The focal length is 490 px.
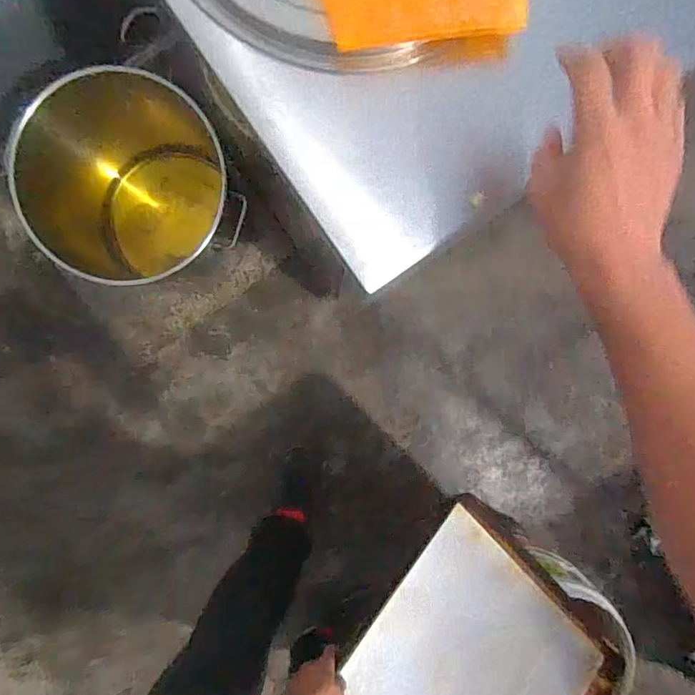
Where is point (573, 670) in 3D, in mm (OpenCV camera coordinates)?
(449, 642, 918)

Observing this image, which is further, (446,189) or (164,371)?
(164,371)

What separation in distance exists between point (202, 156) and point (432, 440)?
3.040ft

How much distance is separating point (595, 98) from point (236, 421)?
1.131 m

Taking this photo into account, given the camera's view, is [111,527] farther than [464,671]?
Yes

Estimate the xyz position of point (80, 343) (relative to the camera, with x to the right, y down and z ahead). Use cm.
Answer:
(-71.3, -0.6, 132.0)

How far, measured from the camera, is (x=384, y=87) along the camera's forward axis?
46.6 cm

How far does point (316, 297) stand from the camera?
1274 millimetres

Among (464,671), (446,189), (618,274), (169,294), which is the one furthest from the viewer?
(169,294)

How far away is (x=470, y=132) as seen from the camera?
1.547 ft

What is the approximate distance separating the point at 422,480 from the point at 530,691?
20.67 inches

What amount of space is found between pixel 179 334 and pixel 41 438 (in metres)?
0.504

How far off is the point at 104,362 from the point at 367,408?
71.5cm

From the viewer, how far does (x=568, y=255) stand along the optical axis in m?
0.362

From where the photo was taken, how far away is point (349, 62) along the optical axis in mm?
463

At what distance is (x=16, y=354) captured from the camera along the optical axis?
4.354 ft

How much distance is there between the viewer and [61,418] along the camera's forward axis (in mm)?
1340

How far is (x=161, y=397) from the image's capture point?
126.9 centimetres

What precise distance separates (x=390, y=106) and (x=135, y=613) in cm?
142.0

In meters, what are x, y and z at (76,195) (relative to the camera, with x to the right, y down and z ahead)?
(-0.602, -0.335, 1.122)

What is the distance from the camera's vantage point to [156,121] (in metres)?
1.141

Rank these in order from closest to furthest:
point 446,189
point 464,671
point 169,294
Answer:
1. point 446,189
2. point 464,671
3. point 169,294

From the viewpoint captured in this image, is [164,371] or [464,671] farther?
[164,371]
